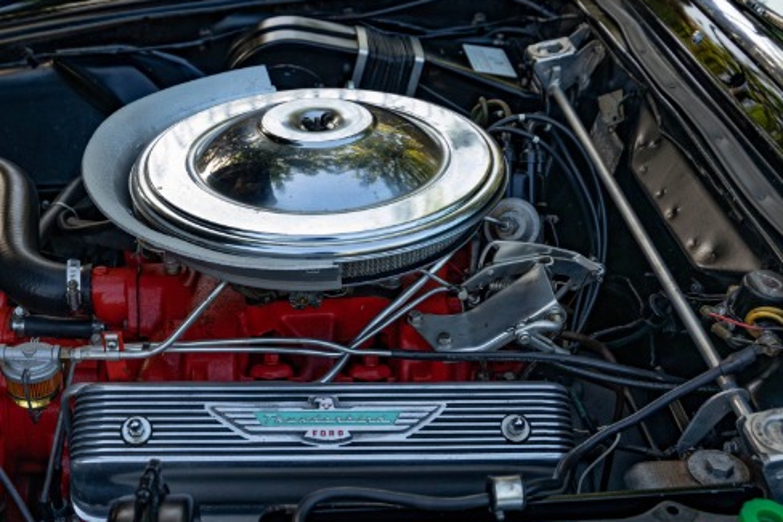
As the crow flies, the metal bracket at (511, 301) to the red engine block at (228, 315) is 0.3 m.
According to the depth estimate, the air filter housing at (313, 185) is 1.4 m from the camera.
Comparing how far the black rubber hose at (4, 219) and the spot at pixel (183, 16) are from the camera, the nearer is the black rubber hose at (4, 219).
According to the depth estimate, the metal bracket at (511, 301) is 1.4 m from the camera.
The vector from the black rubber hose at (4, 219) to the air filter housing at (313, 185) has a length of 0.3 m.
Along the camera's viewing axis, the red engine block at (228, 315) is 1.5 m out.
